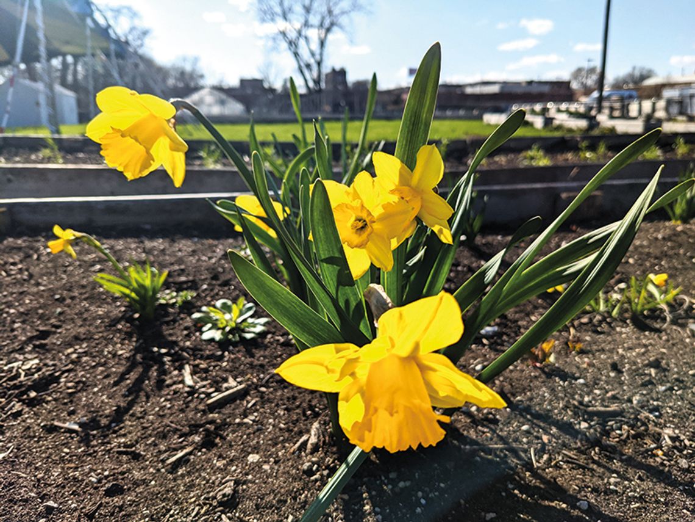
(1) Find the depth of the daffodil leaf blade @ (580, 285).
Solution: roughly 31.5 centimeters
(2) Would you mind estimating how wide the daffodil leaf blade @ (580, 285) is?
Solution: roughly 1.4 centimeters
(3) Of the green leaf @ (413, 144) and the green sprout in soil @ (229, 321), which is a longer way from the camera?
Solution: the green sprout in soil
(4) If you measured the yellow daffodil @ (394, 377) with a tape, what would you get along its longest side?
Solution: roughly 9.1 centimeters
(5) Please report the distance between the lens and the yellow daffodil @ (394, 377).
Solution: roughly 23.8 centimeters
